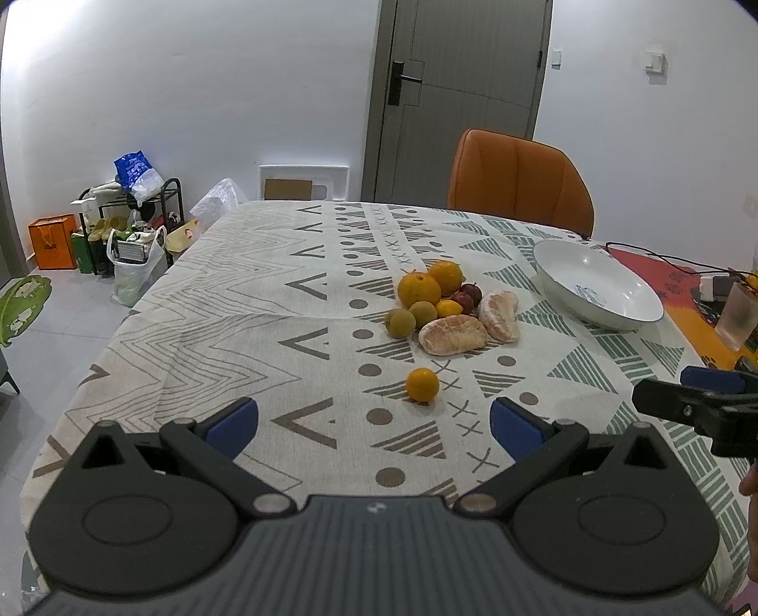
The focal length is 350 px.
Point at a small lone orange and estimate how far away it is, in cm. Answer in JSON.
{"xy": [422, 385], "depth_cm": 25.0}
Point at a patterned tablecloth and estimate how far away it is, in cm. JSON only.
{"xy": [228, 303], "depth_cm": 32.8}
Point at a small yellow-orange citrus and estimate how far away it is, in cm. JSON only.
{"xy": [449, 308], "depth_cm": 33.4}
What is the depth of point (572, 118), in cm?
125.8
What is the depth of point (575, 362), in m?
0.309
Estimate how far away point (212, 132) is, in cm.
149.0
